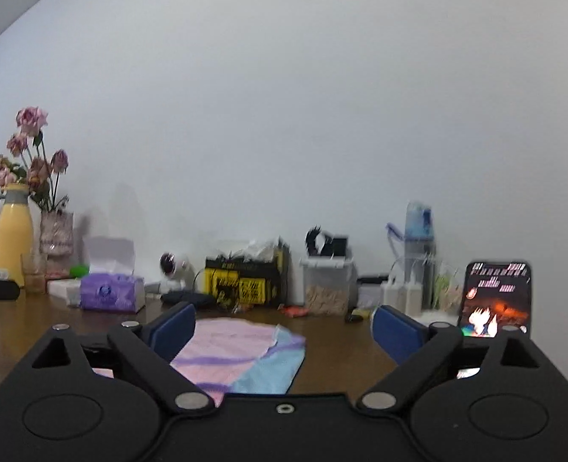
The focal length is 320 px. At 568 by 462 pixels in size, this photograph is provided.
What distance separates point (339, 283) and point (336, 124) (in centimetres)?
39.2

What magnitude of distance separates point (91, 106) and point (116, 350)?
125.3 centimetres

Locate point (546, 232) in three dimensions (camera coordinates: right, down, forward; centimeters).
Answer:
(66.6, 0.3, 59.6)

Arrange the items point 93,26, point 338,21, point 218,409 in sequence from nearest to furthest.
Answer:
point 218,409 → point 338,21 → point 93,26

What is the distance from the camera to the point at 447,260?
0.671 meters

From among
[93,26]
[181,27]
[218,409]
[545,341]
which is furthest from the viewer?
[93,26]

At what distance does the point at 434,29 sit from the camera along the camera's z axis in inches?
27.24

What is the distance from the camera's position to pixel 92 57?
3.291 ft

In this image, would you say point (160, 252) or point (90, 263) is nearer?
point (90, 263)

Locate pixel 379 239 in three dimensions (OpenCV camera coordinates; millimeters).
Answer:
(226, 19, 725)

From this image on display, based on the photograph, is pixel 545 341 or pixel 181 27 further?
pixel 181 27

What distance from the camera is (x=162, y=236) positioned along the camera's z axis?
87.5cm

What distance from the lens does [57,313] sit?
0.504 meters

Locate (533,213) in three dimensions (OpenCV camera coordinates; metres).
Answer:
(0.626, -0.045, 0.610)

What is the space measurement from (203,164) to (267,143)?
190 millimetres

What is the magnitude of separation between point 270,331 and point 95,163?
886 mm

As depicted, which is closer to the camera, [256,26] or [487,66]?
[487,66]

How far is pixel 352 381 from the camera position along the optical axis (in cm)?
32.2

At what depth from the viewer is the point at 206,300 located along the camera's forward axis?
68.1 cm

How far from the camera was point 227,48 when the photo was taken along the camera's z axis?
2.774ft

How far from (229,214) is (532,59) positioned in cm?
100.7

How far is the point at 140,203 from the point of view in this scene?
901 mm

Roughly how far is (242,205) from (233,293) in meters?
0.229
